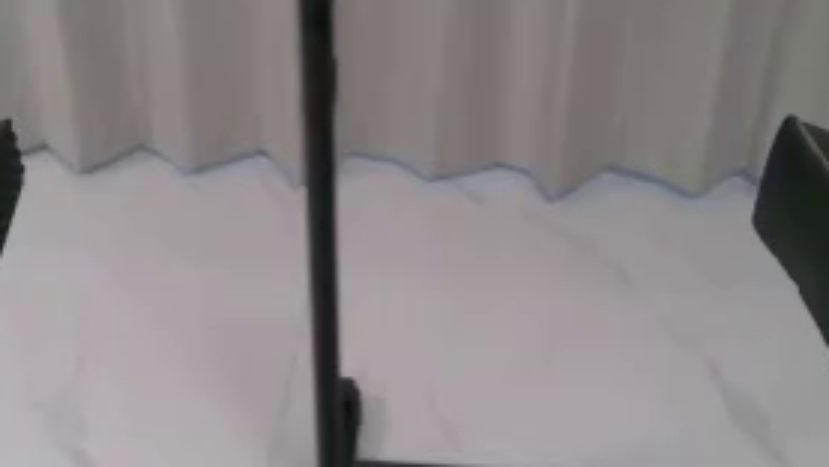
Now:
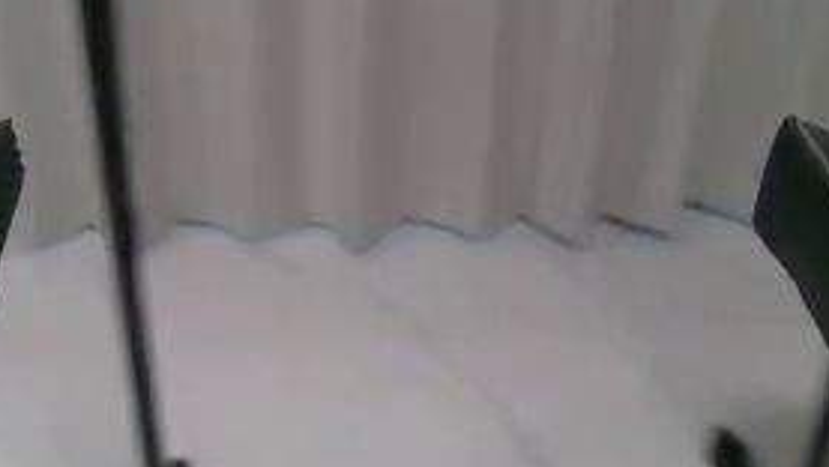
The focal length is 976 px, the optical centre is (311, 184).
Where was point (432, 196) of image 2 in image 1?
[638, 130]
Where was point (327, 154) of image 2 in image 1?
[524, 74]
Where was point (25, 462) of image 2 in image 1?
[181, 366]
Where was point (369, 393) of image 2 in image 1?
[560, 333]
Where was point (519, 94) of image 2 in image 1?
[754, 17]
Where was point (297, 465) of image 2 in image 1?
[476, 401]
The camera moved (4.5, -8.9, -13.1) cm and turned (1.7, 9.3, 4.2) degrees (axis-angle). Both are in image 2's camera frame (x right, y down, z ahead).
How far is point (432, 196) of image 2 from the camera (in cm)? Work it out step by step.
In image 1: (638, 130)
Lens distortion: small
Without the rotation = (638, 130) rotated by (-1.7, -9.3, -4.2) degrees = (466, 143)
Disparity in y = 143 − 196 = -53 px
Pixels from centre = 143 − 184 = -41 px
Depth = (focal length × move down − pixels from centre × move ahead) ÷ disparity = (976 × (-8.9) − (-41) × (-13.1)) ÷ (-53) = (-8686.4 − 537.1) ÷ (-53) = -9223.5 ÷ (-53) = 174.0 cm
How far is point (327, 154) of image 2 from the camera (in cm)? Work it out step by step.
In image 1: (524, 74)
Lens distortion: small
Without the rotation = (524, 74) rotated by (-1.7, -9.3, -4.2) degrees = (355, 96)
Disparity in y = 96 − 154 = -58 px
Pixels from centre = 96 − 184 = -88 px
Depth = (focal length × move down − pixels from centre × move ahead) ÷ disparity = (976 × (-8.9) − (-88) × (-13.1)) ÷ (-58) = (-8686.4 − 1152.8) ÷ (-58) = -9839.2 ÷ (-58) = 169.6 cm
